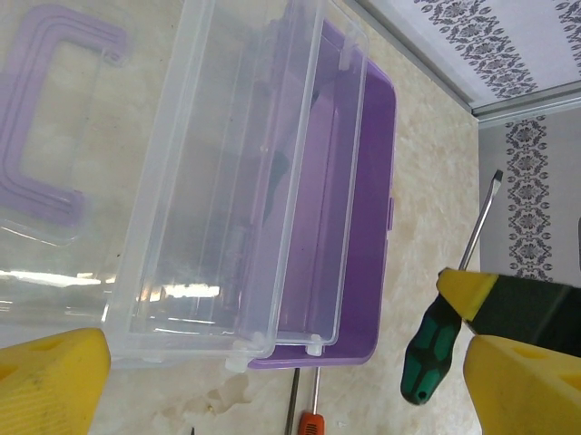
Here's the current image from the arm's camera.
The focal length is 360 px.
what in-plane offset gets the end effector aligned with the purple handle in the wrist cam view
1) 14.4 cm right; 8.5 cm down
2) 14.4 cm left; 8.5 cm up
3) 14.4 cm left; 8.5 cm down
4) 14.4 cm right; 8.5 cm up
2)
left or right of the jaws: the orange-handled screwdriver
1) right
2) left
1)
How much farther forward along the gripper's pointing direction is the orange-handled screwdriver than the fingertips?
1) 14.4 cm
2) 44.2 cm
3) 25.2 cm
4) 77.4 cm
1)
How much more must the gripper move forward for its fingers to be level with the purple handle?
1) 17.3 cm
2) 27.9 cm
1)
